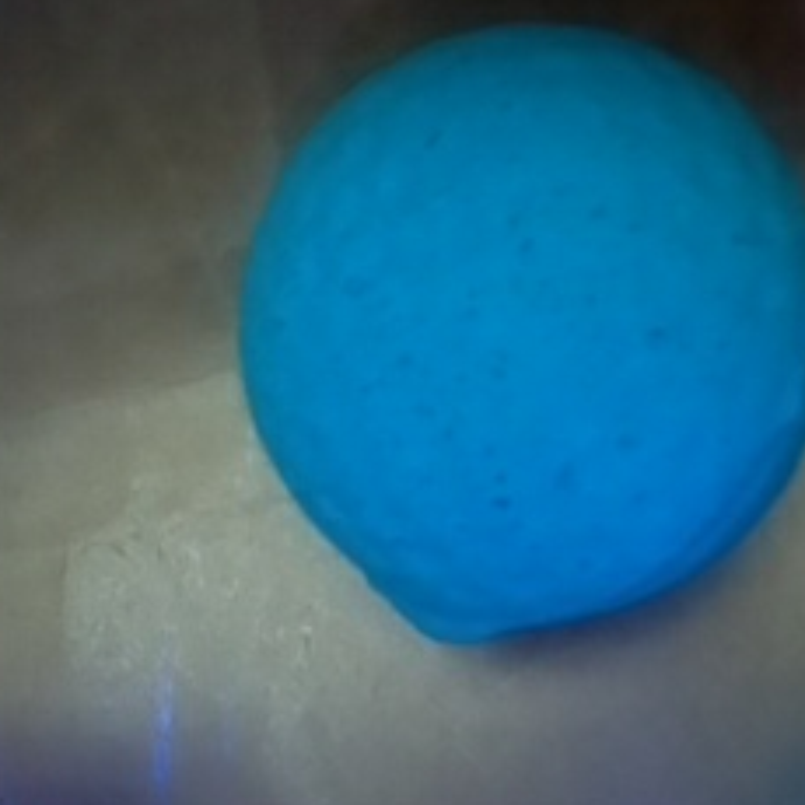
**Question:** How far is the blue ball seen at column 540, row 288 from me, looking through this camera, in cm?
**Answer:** 6.6cm

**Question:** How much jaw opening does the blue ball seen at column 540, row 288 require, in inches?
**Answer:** 1.5in

